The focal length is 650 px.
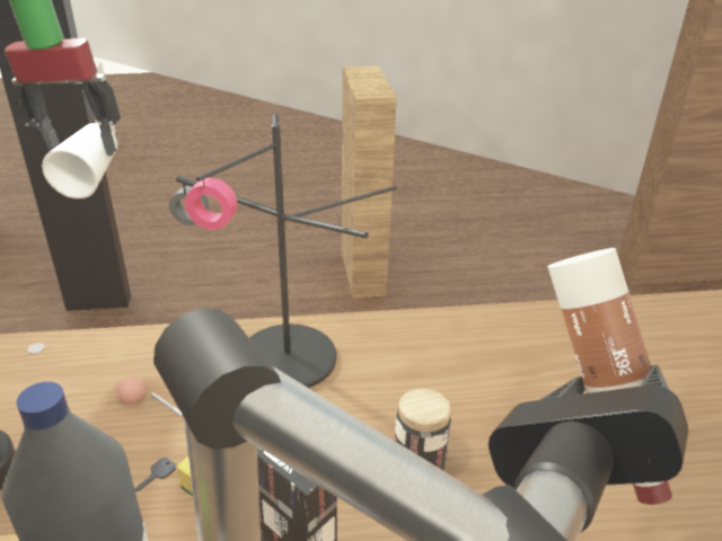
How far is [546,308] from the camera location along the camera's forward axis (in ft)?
3.471

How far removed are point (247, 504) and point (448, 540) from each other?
12.5 cm

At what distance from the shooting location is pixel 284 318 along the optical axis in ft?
2.914

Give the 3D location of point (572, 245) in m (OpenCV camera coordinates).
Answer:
(0.869, -0.105, 2.750)

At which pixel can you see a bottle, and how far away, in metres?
(605, 334), 0.590 metres

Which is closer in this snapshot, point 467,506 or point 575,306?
point 467,506

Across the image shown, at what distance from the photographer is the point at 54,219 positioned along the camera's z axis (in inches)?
81.95

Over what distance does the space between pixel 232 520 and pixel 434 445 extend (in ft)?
1.260

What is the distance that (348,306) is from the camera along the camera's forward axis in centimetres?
234.9

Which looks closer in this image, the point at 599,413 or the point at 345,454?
the point at 345,454

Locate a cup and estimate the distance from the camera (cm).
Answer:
(72, 168), 83.3 cm

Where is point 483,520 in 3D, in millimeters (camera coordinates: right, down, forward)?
(59, 122, 322)

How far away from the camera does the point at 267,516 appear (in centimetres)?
60.5

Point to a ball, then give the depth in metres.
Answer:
(131, 390), 0.829 metres

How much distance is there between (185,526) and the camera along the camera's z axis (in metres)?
0.696

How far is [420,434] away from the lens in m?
0.717

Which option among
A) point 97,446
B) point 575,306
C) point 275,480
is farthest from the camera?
point 575,306

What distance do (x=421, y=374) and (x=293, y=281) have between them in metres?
1.602

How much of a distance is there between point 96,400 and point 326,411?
630 millimetres

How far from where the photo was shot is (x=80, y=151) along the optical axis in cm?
77.6
